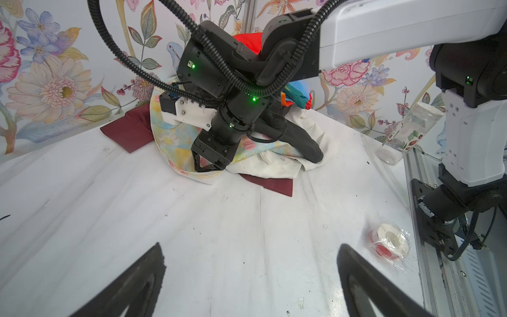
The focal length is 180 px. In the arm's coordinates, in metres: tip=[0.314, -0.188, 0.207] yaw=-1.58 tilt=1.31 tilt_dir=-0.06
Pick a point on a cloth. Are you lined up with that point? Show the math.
Cloth: at (129, 130)
Spot straight below the gripper: below the picture
Offset right in the picture ≈ -0.246 m
Offset up in the picture ≈ 0.308 m
Picture right, in the arm's axes = (cos(yaw), sin(yaw)) = (cos(-1.58), sin(-1.58)) = (-0.009, -1.000)
Picture up, in the arm's axes = (-sin(yaw), cos(yaw)) = (1.000, -0.009)
Move = offset right × picture right + offset up × picture up = -0.246 × (-0.009, -1.000) + 0.308 × (1.000, -0.009) = (0.310, 0.243) m
Goal = tip + move = (0.314, -0.188) + (0.310, 0.243) = (0.624, 0.055) m
Distance to move = √(0.310² + 0.243²) = 0.394 m
Lined up (within 0.02 m)? 0.394 ≥ 0.02, so no
